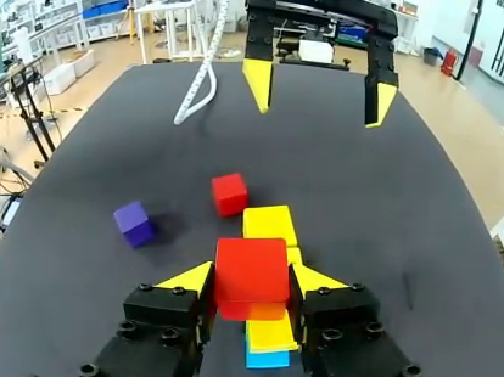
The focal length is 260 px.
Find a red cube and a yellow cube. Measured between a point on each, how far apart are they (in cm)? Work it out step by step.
Red cube: pixel (230, 192), depth ≈ 25.6 cm
Yellow cube: pixel (262, 223), depth ≈ 16.2 cm
Difference in the image plane ≈ 3.4 cm
Depth difference = 25.6 − 16.2 = 9.4 cm
Total distance = √(difference in the image plane² + depth difference²) = √(3.4² + 9.4²) = 10.0 cm
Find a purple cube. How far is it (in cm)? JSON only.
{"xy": [133, 220], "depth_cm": 22.2}
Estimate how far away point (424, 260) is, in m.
0.23
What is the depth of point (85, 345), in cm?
15.0
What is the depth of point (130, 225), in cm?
21.8
